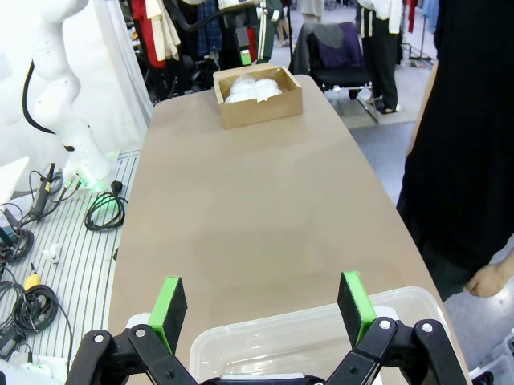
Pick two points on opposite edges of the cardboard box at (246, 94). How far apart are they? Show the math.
Physical size ≈ 23.6 cm
Edges: (217, 101), (298, 84)
Apparent size = √((298 − 217)² + (101 − 84)²) = 83 px
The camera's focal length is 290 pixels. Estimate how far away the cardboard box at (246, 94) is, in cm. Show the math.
Distance from the camera = focal length × physical size / apparent size = 290 × 23.6 / 83 = 82.5 cm
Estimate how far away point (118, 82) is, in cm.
168.7
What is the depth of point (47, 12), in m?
0.501
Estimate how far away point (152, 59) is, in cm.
187.6
